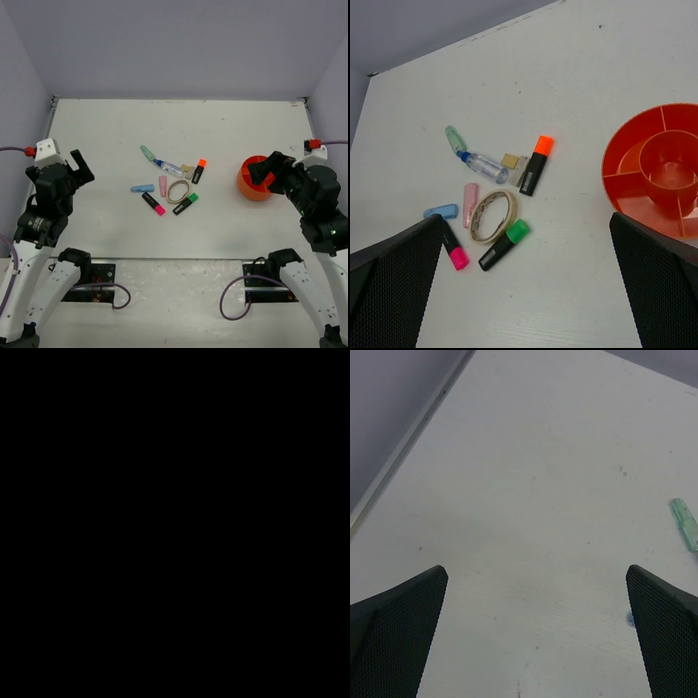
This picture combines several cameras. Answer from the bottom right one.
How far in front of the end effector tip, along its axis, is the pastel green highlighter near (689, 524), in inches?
9.1 in.
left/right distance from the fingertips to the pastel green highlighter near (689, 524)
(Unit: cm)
Right: 21.7 cm.
